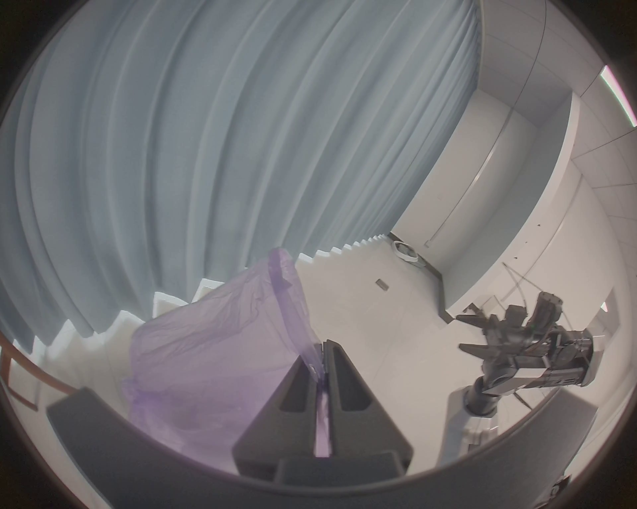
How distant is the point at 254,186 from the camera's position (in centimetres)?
47.8

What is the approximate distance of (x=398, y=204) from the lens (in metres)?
1.83

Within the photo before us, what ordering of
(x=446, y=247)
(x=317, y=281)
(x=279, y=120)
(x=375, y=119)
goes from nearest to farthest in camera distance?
(x=279, y=120)
(x=375, y=119)
(x=317, y=281)
(x=446, y=247)

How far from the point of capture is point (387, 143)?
843 millimetres

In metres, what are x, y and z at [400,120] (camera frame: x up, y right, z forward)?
(0.764, 0.466, 0.755)

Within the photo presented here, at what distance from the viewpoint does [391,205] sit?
1649 mm

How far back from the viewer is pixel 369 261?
157.0cm

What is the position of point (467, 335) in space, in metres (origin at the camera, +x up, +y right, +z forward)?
(-0.846, 1.567, 1.341)

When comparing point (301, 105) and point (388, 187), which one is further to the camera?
point (388, 187)

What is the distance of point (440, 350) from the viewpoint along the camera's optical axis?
39.27 inches

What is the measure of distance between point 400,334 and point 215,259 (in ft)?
3.67

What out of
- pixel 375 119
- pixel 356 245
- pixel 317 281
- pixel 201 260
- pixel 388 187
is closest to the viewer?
pixel 201 260

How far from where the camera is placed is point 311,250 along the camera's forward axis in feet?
3.66

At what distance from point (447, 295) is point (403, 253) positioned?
741 mm

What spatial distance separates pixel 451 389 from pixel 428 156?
6.835 feet

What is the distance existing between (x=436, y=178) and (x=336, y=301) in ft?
7.17

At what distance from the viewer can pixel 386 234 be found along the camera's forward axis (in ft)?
7.86

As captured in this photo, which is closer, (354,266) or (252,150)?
(252,150)

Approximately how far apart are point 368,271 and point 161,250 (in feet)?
4.44

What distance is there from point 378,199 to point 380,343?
41.71 inches

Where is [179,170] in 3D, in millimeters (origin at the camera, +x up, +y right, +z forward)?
(194, -319, 302)

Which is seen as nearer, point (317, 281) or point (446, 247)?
point (317, 281)

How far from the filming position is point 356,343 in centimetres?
80.4
